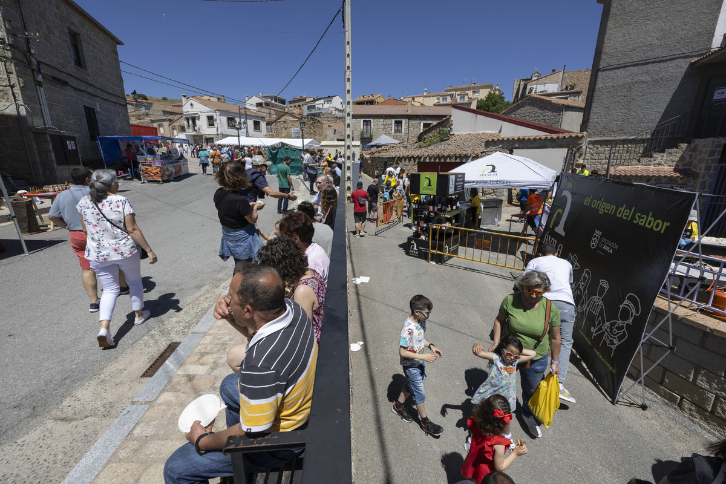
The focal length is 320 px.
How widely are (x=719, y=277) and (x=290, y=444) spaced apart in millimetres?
4647

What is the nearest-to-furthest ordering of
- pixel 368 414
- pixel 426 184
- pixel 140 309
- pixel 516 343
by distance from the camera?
pixel 516 343 → pixel 368 414 → pixel 140 309 → pixel 426 184

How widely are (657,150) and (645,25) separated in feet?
19.9

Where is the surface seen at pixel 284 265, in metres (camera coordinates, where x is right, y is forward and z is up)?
(-0.55, 2.21, -0.17)

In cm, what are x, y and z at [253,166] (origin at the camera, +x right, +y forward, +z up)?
(-364, 1059, 253)

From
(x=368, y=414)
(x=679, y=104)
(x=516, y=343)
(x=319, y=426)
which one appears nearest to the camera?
(x=319, y=426)

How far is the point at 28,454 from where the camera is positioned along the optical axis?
2.48 meters

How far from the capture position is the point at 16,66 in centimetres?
1179

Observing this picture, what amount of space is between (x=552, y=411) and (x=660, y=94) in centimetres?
1894

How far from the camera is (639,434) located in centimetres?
327

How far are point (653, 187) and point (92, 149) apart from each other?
23.4 m

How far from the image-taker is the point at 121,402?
3.03 meters

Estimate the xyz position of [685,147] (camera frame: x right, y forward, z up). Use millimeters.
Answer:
(13199, 13023, 3879)

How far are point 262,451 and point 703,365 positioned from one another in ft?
14.5

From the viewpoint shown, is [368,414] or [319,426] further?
[368,414]

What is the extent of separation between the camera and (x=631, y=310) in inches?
140

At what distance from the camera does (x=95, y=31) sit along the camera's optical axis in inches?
722

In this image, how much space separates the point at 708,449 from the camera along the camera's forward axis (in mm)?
1874

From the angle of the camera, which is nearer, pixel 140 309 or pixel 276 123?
pixel 140 309

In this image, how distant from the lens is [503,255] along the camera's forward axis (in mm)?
8914

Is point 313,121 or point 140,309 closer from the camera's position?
point 140,309

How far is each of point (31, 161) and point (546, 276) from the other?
17.5 m

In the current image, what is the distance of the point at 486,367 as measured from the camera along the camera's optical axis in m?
4.25
